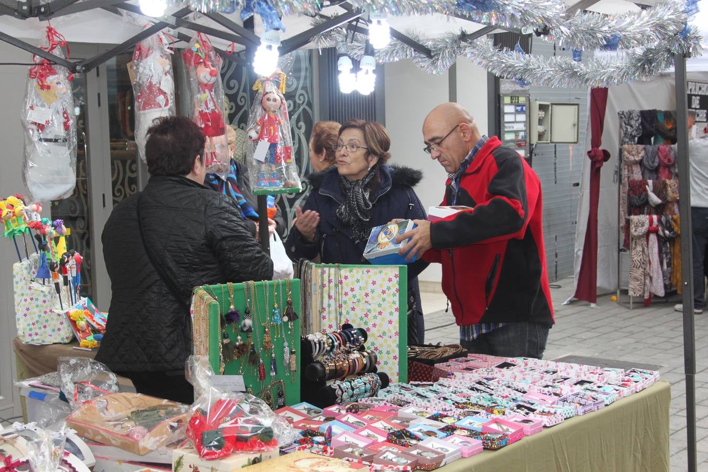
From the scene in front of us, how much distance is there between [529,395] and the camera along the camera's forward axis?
2.62m

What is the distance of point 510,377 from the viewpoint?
9.27ft

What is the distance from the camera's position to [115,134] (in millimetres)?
6125

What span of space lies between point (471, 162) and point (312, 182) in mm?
883

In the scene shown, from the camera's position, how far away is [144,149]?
10.0 feet

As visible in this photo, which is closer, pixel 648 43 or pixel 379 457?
pixel 379 457

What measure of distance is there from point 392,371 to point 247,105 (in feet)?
14.9

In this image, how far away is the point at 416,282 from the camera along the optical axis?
3.78m

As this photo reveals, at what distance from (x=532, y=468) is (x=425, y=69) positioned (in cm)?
270

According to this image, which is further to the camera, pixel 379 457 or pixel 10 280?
pixel 10 280

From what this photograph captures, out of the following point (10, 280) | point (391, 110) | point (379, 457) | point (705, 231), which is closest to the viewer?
point (379, 457)

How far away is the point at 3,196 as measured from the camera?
4.89 metres

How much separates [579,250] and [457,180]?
5.76 metres

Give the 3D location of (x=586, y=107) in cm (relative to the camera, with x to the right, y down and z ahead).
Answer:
(338, -187, 1094)

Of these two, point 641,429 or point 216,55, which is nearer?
point 641,429

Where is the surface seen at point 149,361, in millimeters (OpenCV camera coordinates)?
(-723, 443, 2654)

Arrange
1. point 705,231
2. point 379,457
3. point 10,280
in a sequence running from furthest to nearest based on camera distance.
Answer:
point 705,231 → point 10,280 → point 379,457

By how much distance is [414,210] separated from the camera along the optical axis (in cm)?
353

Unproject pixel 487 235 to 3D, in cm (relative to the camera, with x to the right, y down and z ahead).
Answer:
(51, 0, 284)

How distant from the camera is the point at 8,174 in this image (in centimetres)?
493

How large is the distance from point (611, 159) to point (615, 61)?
4.66m

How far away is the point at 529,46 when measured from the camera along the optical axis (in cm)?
973

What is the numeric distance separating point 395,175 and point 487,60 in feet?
4.06
